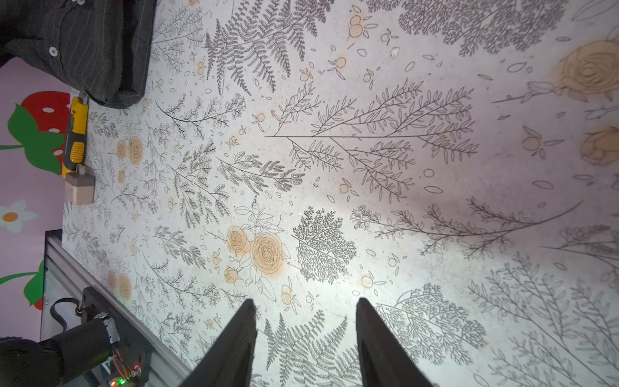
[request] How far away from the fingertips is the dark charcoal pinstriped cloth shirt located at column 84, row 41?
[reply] 430 millimetres from the fingertips.
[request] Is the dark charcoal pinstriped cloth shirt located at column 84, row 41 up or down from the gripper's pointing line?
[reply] Go up.
